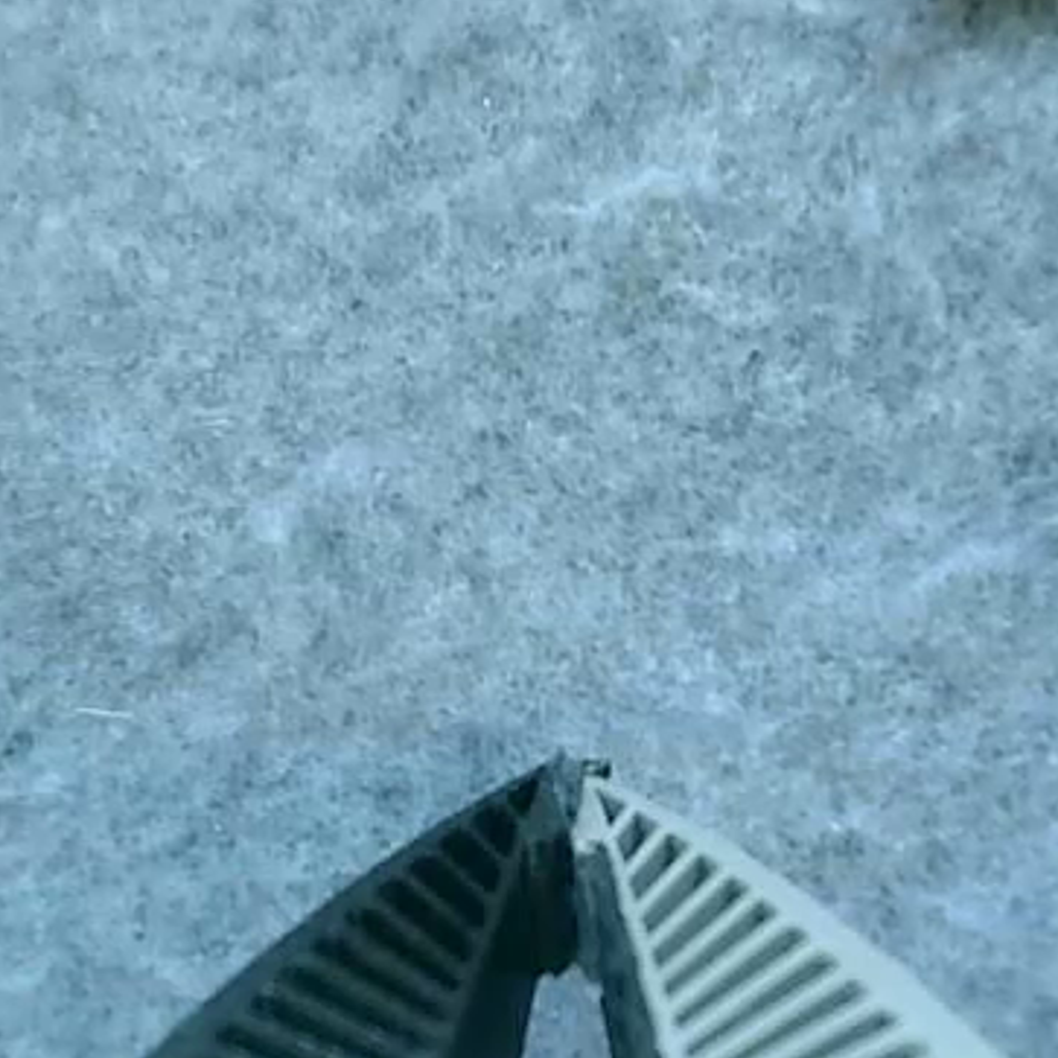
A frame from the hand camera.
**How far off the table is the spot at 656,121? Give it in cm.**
Approximately 0.0 centimetres.

